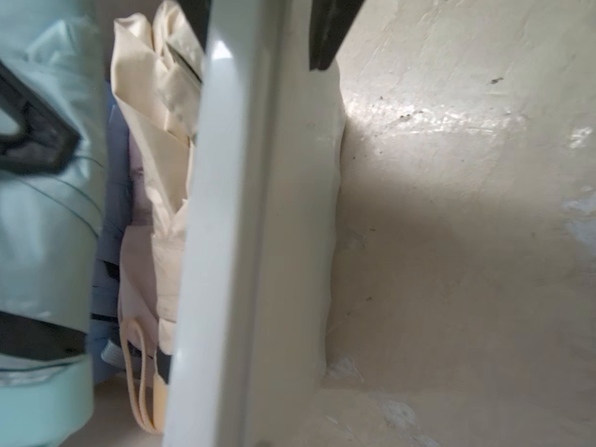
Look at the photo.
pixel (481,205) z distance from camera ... 17.2 centimeters
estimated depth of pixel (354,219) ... 19.4 centimeters
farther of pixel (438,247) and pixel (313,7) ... pixel (438,247)
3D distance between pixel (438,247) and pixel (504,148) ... 5.5 centimeters
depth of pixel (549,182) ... 16.4 centimeters
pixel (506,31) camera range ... 18.0 centimeters
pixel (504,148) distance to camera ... 17.2 centimeters
